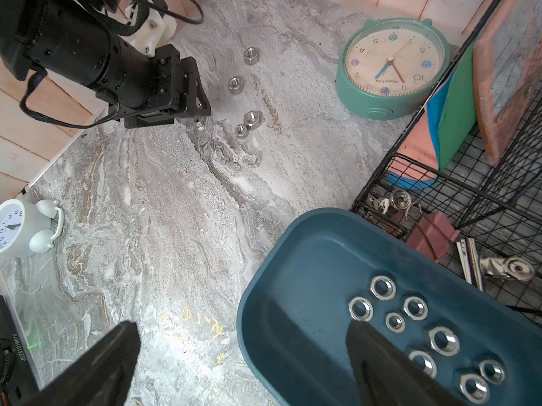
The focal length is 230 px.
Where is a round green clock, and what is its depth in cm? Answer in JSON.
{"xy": [393, 63], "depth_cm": 29.5}
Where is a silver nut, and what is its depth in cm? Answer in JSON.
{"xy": [254, 118], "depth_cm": 36.0}
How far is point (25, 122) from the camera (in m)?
0.426
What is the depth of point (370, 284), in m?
0.250
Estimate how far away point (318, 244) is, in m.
0.278
